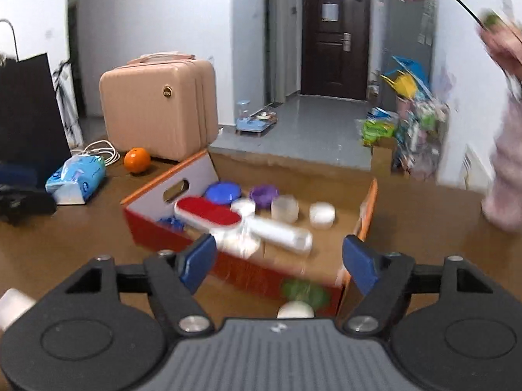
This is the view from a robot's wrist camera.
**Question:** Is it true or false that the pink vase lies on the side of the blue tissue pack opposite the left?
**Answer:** true

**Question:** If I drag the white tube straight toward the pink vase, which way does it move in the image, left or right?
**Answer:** right

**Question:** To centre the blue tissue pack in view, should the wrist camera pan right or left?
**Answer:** left

